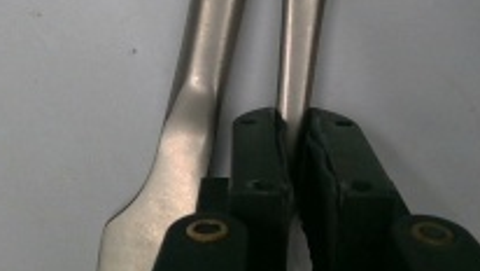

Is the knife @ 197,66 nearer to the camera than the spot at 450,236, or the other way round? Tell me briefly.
the spot at 450,236
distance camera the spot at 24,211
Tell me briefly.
About 10.9 centimetres.
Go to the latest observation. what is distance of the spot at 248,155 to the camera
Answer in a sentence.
I'd say 7.9 centimetres.
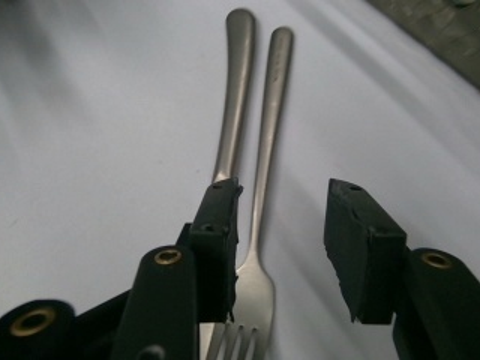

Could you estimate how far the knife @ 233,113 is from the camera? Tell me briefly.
About 17.0 centimetres.
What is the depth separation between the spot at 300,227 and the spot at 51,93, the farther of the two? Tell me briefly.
6.5 centimetres.
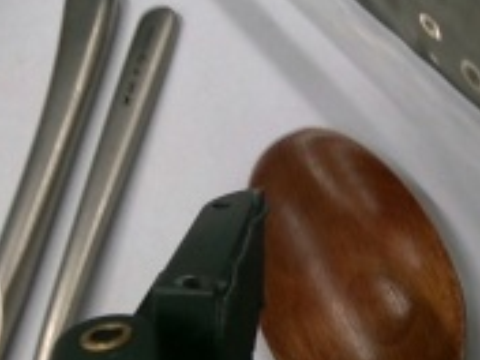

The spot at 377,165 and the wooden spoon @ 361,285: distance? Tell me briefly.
Somewhere around 3.1 centimetres.
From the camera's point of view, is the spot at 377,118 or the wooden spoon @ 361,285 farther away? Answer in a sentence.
That would be the spot at 377,118.
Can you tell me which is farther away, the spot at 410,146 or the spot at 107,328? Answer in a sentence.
The more distant is the spot at 410,146.
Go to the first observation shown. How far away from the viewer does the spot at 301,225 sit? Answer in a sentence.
It's roughly 9.0 centimetres from the lens.
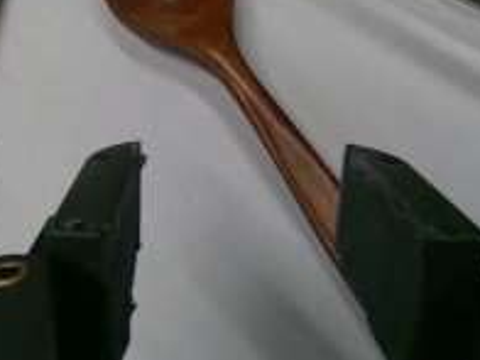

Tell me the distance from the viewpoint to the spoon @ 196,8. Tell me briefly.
Maybe 16.4 centimetres.
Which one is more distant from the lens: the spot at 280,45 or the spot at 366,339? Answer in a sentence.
The more distant is the spot at 280,45.
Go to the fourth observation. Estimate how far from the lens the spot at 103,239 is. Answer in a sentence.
It's about 6.8 centimetres away.
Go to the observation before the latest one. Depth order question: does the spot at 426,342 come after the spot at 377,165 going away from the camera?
no
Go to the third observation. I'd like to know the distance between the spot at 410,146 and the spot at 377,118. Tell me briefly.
Close to 1.2 centimetres.
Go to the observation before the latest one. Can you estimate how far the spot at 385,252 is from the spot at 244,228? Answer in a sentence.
I get 2.9 centimetres.
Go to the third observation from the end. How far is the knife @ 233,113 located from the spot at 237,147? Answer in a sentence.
The distance is about 2.0 centimetres.
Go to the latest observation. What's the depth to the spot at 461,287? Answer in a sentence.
It's 7.2 centimetres away.
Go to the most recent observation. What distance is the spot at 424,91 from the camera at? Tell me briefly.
15.6 centimetres.
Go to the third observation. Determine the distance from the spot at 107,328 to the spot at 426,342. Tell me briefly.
Somewhere around 5.2 centimetres.
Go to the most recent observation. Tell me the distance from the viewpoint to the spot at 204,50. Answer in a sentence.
That's 16.2 centimetres.
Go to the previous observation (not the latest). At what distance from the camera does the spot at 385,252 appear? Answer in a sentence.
That's 10.0 centimetres.
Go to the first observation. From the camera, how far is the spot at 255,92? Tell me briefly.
Depth: 8.9 centimetres.
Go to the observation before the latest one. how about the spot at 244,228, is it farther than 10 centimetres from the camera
no
